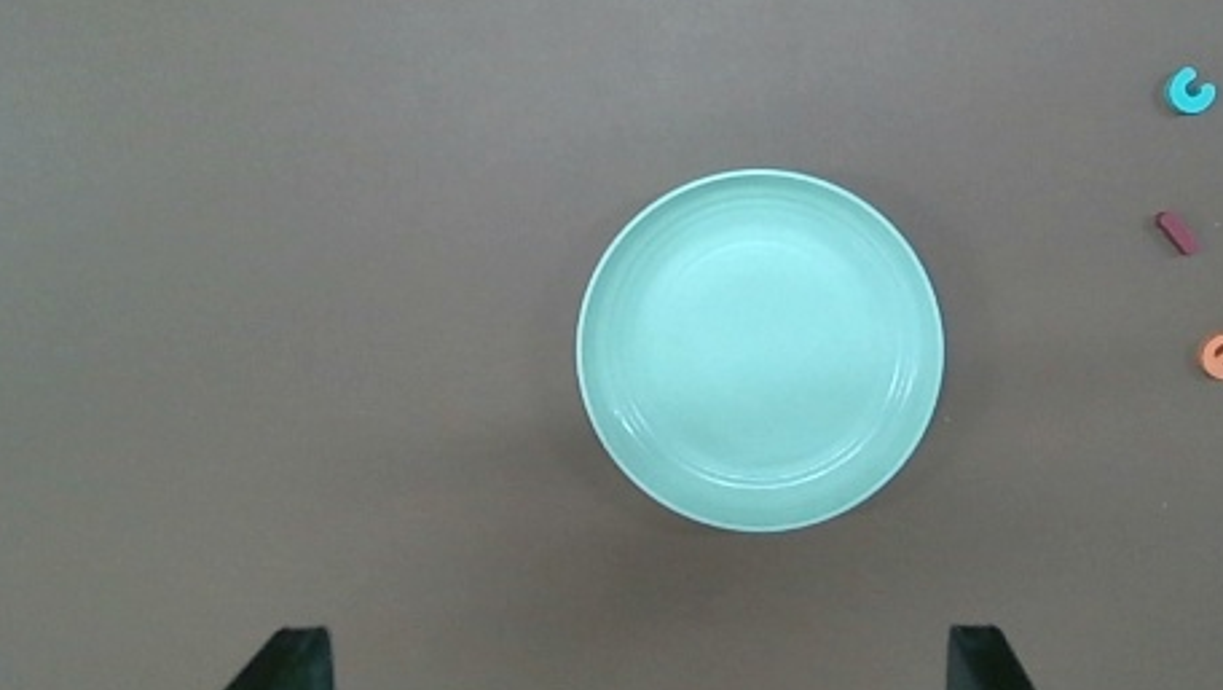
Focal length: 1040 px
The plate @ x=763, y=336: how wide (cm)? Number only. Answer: 20
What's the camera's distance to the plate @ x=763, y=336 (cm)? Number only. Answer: 58
